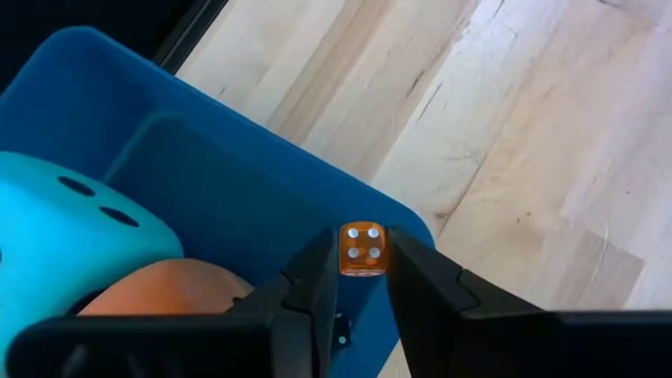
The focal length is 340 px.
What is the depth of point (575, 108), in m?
0.181
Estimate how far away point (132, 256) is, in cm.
13.4
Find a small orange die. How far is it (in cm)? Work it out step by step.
Pixel: (362, 249)
Endpoints: (363, 222), (363, 276)
Size in pixels = 276 - 222 = 54 px
Physical size ~ 1.6 cm
Depth = focal length * physical size / size in pixels = 340 * 1.6 / 54 = 10.1 cm
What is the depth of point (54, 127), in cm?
16.2
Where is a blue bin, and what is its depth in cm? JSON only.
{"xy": [210, 179], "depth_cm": 19.7}
